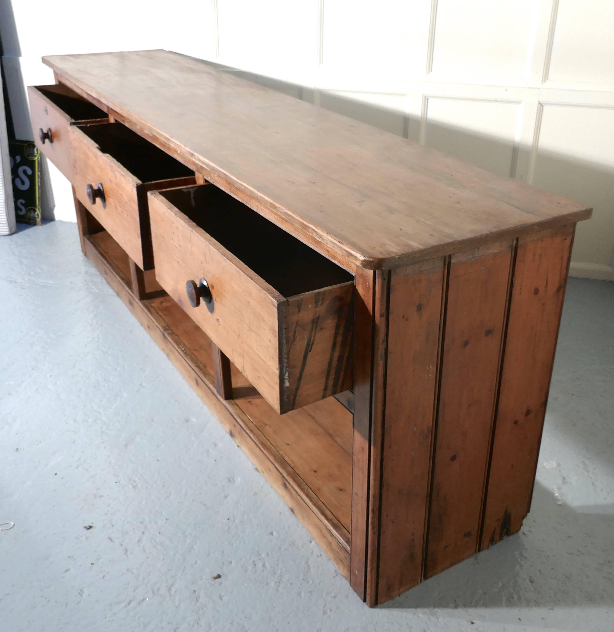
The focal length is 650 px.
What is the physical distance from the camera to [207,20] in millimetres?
2662

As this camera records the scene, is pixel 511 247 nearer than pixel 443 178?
Yes

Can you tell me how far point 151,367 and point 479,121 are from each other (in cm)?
150

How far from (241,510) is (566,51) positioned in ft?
6.17

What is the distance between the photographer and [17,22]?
9.46ft

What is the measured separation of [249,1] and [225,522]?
80.1 inches

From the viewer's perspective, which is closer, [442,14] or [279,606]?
[279,606]

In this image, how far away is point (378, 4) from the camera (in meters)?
2.38

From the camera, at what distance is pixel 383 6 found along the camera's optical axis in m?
2.38

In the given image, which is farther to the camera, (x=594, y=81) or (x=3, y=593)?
(x=594, y=81)

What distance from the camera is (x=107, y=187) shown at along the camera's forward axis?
167 centimetres

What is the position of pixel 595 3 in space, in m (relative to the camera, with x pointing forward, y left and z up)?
(2.17, -0.96, 1.04)

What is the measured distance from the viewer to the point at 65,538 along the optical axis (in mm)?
1384

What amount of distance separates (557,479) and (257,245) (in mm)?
934

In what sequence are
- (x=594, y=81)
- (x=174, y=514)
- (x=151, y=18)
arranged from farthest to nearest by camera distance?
(x=151, y=18)
(x=594, y=81)
(x=174, y=514)

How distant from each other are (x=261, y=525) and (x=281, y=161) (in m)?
0.78

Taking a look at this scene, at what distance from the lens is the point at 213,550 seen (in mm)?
1354

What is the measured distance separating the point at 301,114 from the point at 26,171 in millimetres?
1843

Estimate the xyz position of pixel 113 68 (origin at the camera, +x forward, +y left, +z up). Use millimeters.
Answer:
(2369, 701, 896)

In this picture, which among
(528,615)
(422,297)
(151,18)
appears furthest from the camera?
(151,18)

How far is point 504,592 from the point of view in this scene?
4.14 ft

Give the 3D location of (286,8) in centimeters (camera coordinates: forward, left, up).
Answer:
(252, 8, 118)

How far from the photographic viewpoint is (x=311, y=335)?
971 mm
